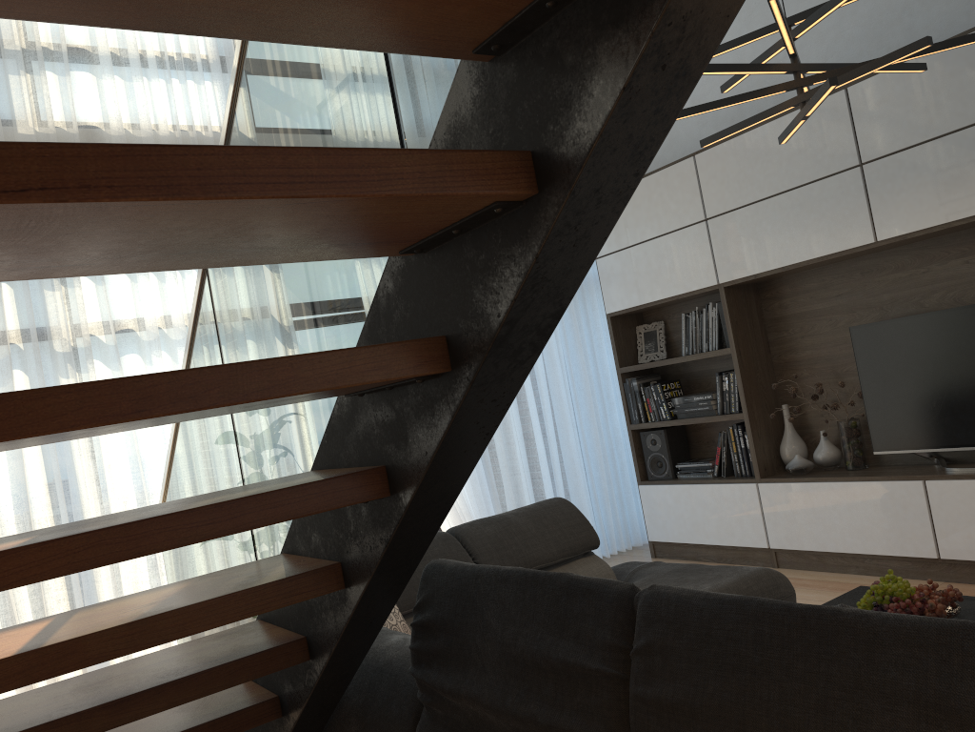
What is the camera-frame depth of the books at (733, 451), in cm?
522.8
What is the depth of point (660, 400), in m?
5.58
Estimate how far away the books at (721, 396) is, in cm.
516.5
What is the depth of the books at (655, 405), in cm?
563.0
